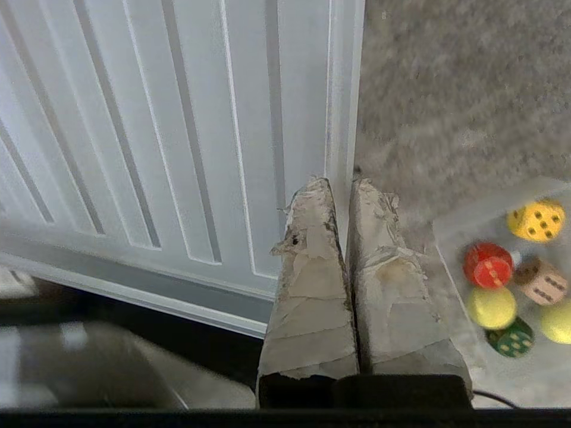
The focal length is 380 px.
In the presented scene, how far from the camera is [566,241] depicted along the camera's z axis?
50.0cm

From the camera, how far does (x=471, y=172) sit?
50.7 centimetres

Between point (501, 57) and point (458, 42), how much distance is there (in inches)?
2.26

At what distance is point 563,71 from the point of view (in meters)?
0.452

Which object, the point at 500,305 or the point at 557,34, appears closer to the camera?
the point at 557,34

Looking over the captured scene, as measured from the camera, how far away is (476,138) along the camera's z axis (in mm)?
492

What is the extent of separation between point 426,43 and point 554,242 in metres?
0.328

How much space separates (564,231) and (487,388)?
11.90 inches

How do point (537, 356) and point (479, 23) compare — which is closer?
point (479, 23)

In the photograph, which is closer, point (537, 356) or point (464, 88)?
point (464, 88)

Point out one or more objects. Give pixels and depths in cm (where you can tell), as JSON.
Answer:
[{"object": "carpet", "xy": [496, 89], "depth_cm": 47.0}, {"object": "ribbed lid", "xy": [103, 131]}]

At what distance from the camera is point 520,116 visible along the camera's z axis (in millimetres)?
475

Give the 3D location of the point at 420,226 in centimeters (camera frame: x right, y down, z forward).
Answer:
(19.5, 1.9, 54.2)

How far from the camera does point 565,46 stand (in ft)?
1.454

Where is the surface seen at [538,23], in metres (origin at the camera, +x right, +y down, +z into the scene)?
(0.303, -0.229, 0.440)

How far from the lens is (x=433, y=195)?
0.524 meters

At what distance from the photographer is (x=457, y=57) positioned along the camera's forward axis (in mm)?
464

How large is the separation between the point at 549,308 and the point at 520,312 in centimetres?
4.7
